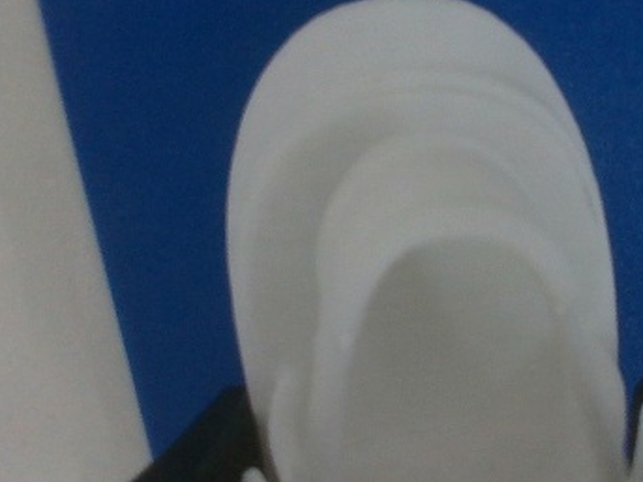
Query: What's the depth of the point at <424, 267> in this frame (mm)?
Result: Around 139 mm
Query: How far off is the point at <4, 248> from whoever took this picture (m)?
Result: Around 0.148 m
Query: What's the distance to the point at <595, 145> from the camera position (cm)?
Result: Around 12.8 cm
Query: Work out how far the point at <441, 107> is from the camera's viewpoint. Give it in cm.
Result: Around 13.7 cm
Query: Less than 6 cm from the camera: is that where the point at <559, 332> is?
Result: No
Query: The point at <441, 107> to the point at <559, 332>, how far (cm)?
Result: Around 4.3 cm
